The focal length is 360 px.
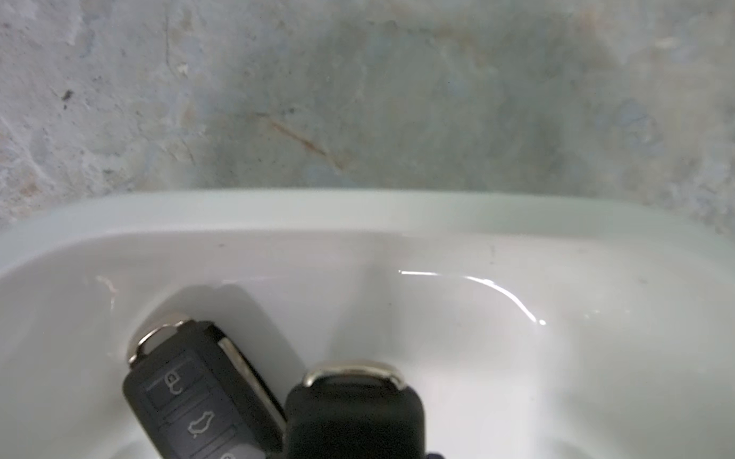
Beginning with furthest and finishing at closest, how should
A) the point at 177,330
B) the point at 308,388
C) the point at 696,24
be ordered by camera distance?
the point at 696,24
the point at 177,330
the point at 308,388

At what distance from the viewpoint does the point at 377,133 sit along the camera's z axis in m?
0.120

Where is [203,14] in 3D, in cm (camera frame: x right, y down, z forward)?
(-5.2, -6.3, 11.7)

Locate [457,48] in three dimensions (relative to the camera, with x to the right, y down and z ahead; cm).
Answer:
(2.8, -5.4, 12.2)

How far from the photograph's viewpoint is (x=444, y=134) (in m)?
0.122

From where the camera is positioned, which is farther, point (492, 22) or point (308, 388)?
point (492, 22)

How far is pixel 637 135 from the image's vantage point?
12.5cm

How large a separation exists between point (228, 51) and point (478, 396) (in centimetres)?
13.4

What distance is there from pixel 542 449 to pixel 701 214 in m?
0.091

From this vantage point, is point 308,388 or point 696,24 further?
point 696,24

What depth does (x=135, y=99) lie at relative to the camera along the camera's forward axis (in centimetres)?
11.5

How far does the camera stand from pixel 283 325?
115mm

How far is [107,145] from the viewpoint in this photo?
11.5cm

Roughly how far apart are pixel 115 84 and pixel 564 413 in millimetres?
178

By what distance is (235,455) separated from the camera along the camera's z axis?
102 mm

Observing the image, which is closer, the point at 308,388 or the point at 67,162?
the point at 308,388

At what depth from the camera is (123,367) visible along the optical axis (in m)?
0.102

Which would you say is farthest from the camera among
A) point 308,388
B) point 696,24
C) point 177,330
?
point 696,24

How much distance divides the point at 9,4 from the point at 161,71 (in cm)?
5.0

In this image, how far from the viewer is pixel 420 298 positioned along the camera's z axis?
0.118 metres

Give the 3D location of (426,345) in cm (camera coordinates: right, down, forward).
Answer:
(2.0, 3.7, 11.8)

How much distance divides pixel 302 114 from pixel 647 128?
113 millimetres

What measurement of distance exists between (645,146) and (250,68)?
0.131 meters
